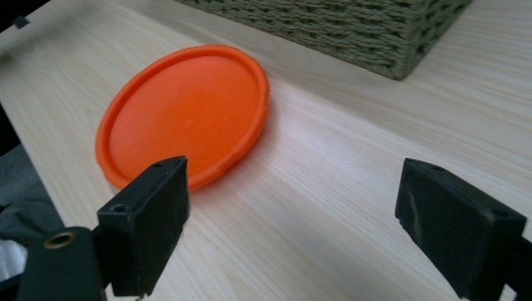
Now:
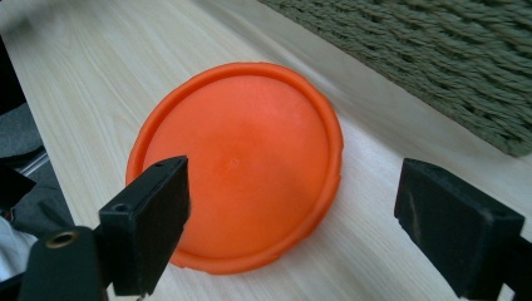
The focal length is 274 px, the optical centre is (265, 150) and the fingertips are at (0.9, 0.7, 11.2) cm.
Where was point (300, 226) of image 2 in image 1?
[238, 144]
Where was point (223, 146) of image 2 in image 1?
[179, 112]
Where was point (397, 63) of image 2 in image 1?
[306, 28]
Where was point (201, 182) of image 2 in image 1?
[161, 141]
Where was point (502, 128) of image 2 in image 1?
[382, 58]
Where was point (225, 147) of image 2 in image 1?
[180, 113]
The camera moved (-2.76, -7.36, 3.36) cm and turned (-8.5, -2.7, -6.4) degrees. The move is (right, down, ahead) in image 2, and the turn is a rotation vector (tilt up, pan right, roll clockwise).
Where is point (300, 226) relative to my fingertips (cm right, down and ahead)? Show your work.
Match in image 1: (238, 144)
Lens distortion: small
With the camera's turn undone = (238, 144) rotated by (8.5, 2.7, 6.4) degrees = (254, 101)
Parallax in y = 101 - 226 = -125 px
Pixels from centre = 101 - 150 = -49 px
Depth = (focal length * move down - pixels from centre * move ahead) / parallax = (274 * (-7.36) - (-49) * 3.36) / (-125) = (-2016.64 - (-164.64)) / (-125) = -1852 / (-125) = 14.8 cm
Right of the camera = (x - centre x) * depth / focal length = (300 - 265) * 14.8 / 274 = 1.9 cm
Down from the camera = (y - centre y) * depth / focal length = (226 - 150) * 14.8 / 274 = 4.1 cm
Offset = (right, down, depth) - fingertips = (1.9, 4.1, 14.8) - (0.9, 0.7, 11.2) = (1.0, 3.4, 3.6) cm
Is that point where the fingertips would close? no
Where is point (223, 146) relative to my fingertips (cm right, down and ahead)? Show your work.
Match in image 1: (179, 112)
Lens distortion: small
With the camera's turn undone = (179, 112) rotated by (8.5, 2.7, 6.4) degrees = (197, 61)
Parallax in y = 61 - 146 = -85 px
Pixels from centre = 61 - 150 = -89 px
Depth = (focal length * move down - pixels from centre * move ahead) / parallax = (274 * (-7.36) - (-89) * 3.36) / (-85) = (-2016.64 - (-299.04)) / (-85) = -1717.6 / (-85) = 20.2 cm
Right of the camera = (x - centre x) * depth / focal length = (223 - 265) * 20.2 / 274 = -3.1 cm
Down from the camera = (y - centre y) * depth / focal length = (146 - 150) * 20.2 / 274 = -0.3 cm
Offset = (right, down, depth) - fingertips = (-3.1, -0.3, 20.2) - (0.9, 0.7, 11.2) = (-4.0, -1.0, 9.0) cm
Is that point where the fingertips would close? no
